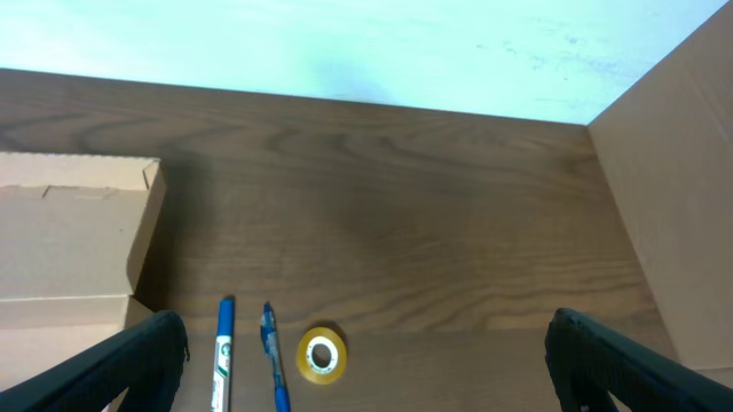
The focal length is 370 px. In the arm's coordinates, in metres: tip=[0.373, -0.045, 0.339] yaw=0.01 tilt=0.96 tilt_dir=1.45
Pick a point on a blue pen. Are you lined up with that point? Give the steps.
Blue pen: pixel (268, 331)
Spot straight below the gripper: (303, 396)
Gap right in the image ≈ -0.044 m
Gap up in the image ≈ 0.064 m
Image right, in the arm's axes = (cos(yaw), sin(yaw)) = (cos(0.01), sin(0.01)) = (1.000, 0.010)
Image up, in the arm's axes = (-sin(yaw), cos(yaw)) = (-0.010, 1.000)
Move = gap right * image right + gap up * image up = -0.044 * (1.000, 0.010) + 0.064 * (-0.010, 1.000) = (-0.045, 0.064) m
Goal = tip + move = (0.373, -0.045) + (-0.045, 0.064) = (0.328, 0.019) m
Length of the move = sqrt((-0.045)^2 + 0.064^2) = 0.078 m
Lined up (within 0.02 m)? 0.078 >= 0.02, so no
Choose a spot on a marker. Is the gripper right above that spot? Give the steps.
Marker: pixel (222, 355)
Spot straight below the gripper: (303, 396)
Gap right in the image ≈ -0.087 m
Gap up in the image ≈ 0.037 m
Image right, in the arm's axes = (cos(yaw), sin(yaw)) = (cos(0.01), sin(0.01)) = (1.000, 0.010)
Image up, in the arm's axes = (-sin(yaw), cos(yaw)) = (-0.010, 1.000)
Move = gap right * image right + gap up * image up = -0.087 * (1.000, 0.010) + 0.037 * (-0.010, 1.000) = (-0.087, 0.036) m
Goal = tip + move = (0.373, -0.045) + (-0.087, 0.036) = (0.286, -0.009) m
Length of the move = sqrt((-0.087)^2 + 0.036^2) = 0.094 m
Lined up (within 0.02 m)? 0.094 >= 0.02, so no
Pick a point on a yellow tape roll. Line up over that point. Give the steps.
Yellow tape roll: pixel (322, 373)
Spot straight below the gripper: (303, 396)
Gap right in the image ≈ 0.017 m
Gap up in the image ≈ 0.022 m
Image right, in the arm's axes = (cos(yaw), sin(yaw)) = (cos(0.01), sin(0.01)) = (1.000, 0.010)
Image up, in the arm's axes = (-sin(yaw), cos(yaw)) = (-0.010, 1.000)
Move = gap right * image right + gap up * image up = 0.017 * (1.000, 0.010) + 0.022 * (-0.010, 1.000) = (0.017, 0.022) m
Goal = tip + move = (0.373, -0.045) + (0.017, 0.022) = (0.390, -0.023) m
Length of the move = sqrt(0.017^2 + 0.022^2) = 0.028 m
Lined up before moving (within 0.02 m)? 0.028 >= 0.02, so no
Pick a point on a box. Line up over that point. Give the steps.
Box: pixel (80, 200)
Spot straight below the gripper: (303, 396)
Gap right in the image ≈ -0.242 m
Gap up in the image ≈ 0.171 m
Image right, in the arm's axes = (cos(yaw), sin(yaw)) = (cos(0.01), sin(0.01)) = (1.000, 0.010)
Image up, in the arm's axes = (-sin(yaw), cos(yaw)) = (-0.010, 1.000)
Move = gap right * image right + gap up * image up = -0.242 * (1.000, 0.010) + 0.171 * (-0.010, 1.000) = (-0.244, 0.169) m
Goal = tip + move = (0.373, -0.045) + (-0.244, 0.169) = (0.129, 0.124) m
Length of the move = sqrt((-0.244)^2 + 0.169^2) = 0.297 m
Lined up before moving (within 0.02 m)? 0.297 >= 0.02, so no
